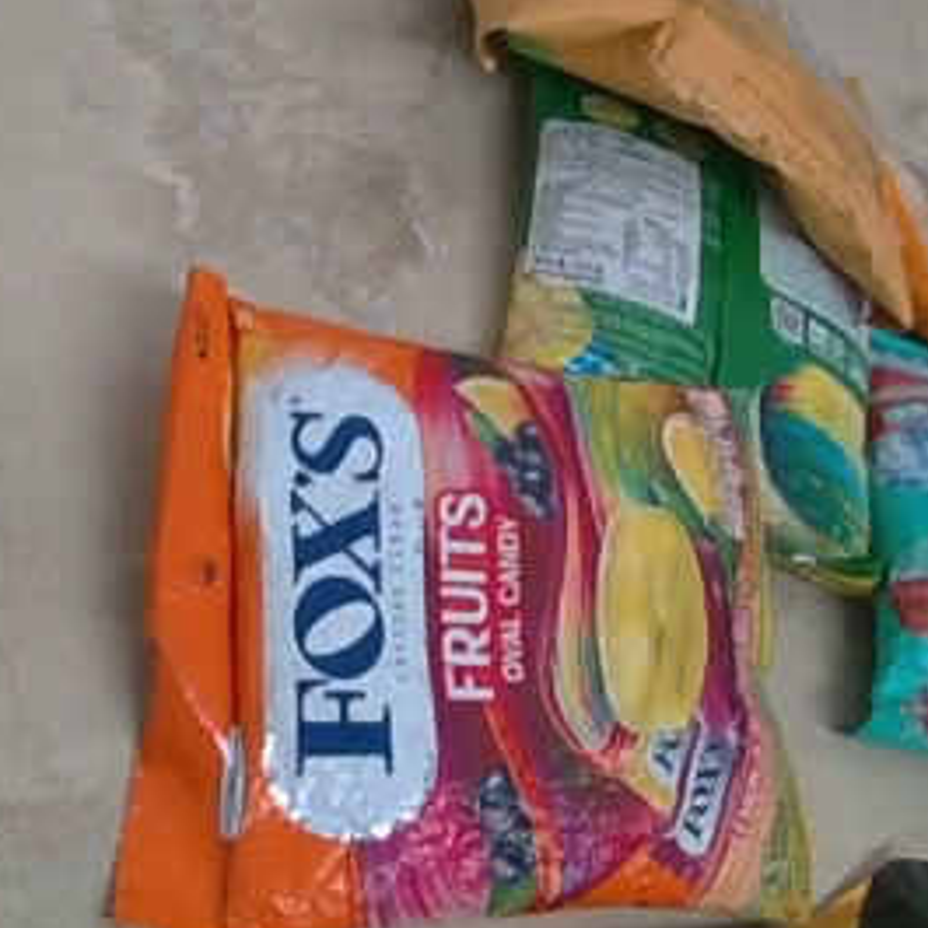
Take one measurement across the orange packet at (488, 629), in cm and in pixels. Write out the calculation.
Actual size ≈ 12.2 cm
Opposite edges: (458, 914), (517, 368)
Size in the image = √((517 - 458)² + (914 - 368)²) = 549 px
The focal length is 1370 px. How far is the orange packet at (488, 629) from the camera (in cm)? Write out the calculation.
Depth = focal length · actual size / size in the image = 1370 · 12.2 / 549 = 30.4 cm
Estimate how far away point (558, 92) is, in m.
0.40
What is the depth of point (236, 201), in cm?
34.1
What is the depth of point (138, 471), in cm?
29.4
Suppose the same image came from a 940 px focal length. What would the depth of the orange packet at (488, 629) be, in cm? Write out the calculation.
Depth = focal length · actual size / size in the image = 940 · 12.2 / 549 = 20.9 cm
